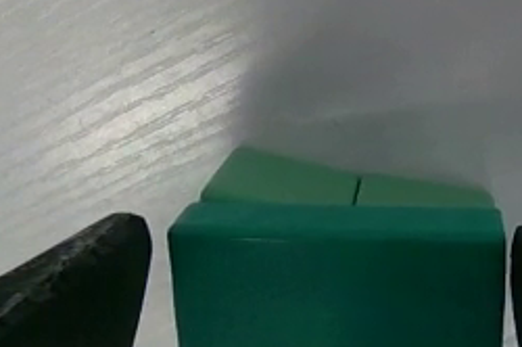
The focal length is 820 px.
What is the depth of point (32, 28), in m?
0.184
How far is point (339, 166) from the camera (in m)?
0.187
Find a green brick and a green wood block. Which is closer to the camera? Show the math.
Green brick: at (383, 191), depth ≈ 18.0 cm
Green wood block: at (289, 291), depth ≈ 14.4 cm
Depths: 14.4 < 18.0
Closer to the camera: green wood block
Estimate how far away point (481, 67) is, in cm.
17.8
